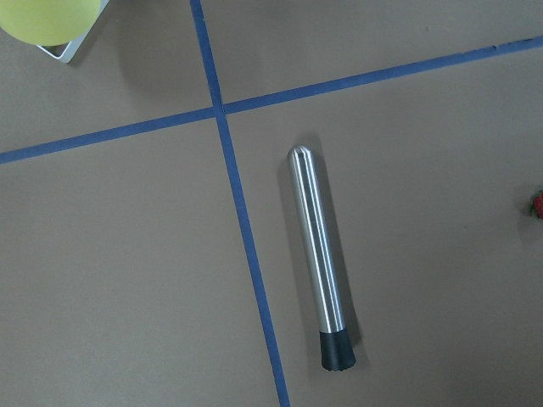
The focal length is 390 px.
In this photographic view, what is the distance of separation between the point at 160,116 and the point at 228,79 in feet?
0.24

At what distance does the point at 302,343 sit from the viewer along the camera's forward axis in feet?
1.25

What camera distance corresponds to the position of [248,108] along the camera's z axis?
368 millimetres

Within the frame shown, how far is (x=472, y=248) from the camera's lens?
0.38 meters

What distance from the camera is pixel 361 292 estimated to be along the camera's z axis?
380 mm

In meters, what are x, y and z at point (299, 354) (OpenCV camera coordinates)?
(0.026, 0.144, 0.383)

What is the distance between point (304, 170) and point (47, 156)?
0.24 m

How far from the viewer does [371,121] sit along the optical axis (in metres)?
0.37

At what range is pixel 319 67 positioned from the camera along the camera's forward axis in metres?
0.37

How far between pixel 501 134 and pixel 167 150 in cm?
31.5

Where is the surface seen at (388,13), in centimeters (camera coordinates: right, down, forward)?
(10.7, -17.8, 36.4)

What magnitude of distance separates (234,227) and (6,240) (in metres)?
0.22

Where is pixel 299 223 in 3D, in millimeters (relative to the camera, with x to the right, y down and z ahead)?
(26, 17, 375)

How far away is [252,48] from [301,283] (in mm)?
225

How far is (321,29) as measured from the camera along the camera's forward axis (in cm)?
36.4

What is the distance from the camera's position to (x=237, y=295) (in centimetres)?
37.9

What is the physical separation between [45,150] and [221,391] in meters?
0.28

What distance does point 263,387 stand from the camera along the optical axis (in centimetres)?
38.5
